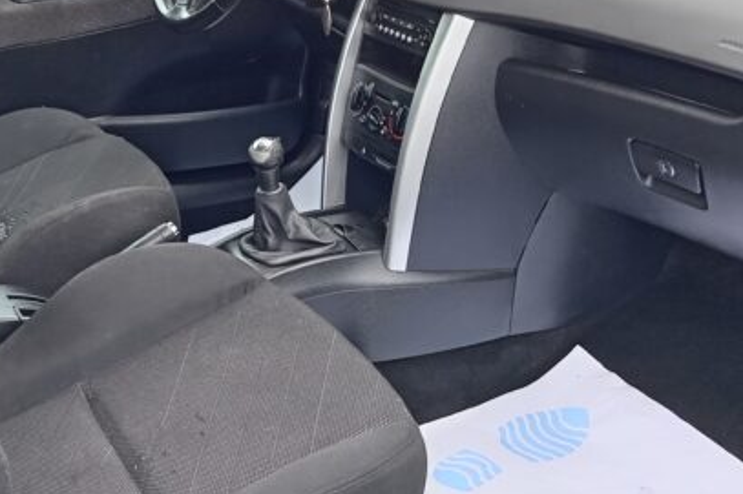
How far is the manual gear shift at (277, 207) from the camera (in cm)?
150.6
